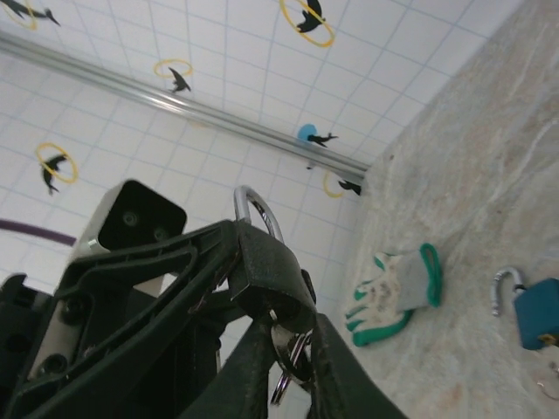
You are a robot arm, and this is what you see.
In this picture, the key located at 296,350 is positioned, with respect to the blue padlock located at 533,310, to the left.
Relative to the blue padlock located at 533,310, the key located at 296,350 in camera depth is closer.
